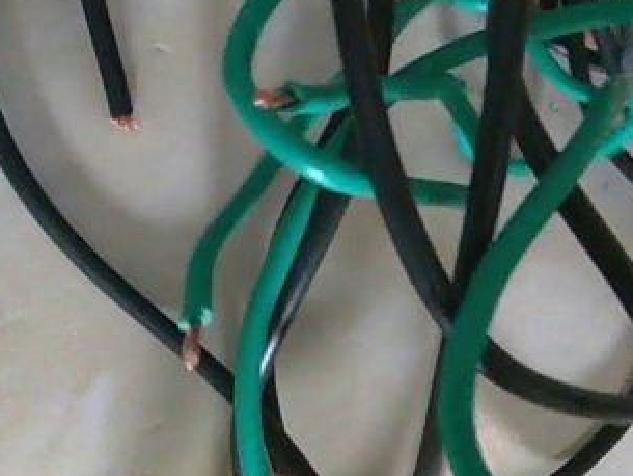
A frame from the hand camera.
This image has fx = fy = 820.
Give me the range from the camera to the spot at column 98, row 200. ~0.112 meters
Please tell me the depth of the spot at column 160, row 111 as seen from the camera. ~0.116 meters
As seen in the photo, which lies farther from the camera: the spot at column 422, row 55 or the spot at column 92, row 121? The spot at column 422, row 55
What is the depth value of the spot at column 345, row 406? ~0.123 meters
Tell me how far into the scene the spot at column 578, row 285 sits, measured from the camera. ~0.140 meters
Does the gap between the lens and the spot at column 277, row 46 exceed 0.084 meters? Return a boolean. True
